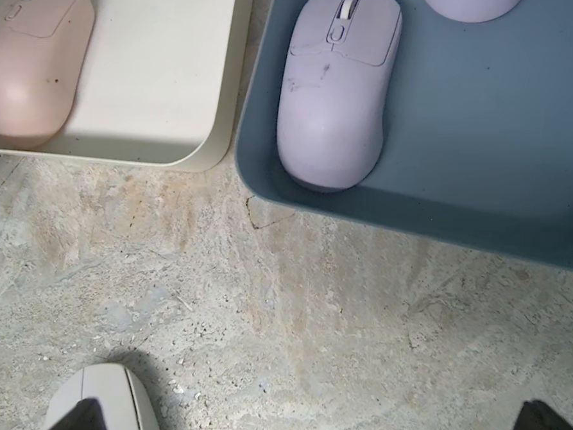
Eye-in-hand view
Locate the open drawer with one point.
not found
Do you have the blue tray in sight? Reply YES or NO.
YES
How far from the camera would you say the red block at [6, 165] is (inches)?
not in view
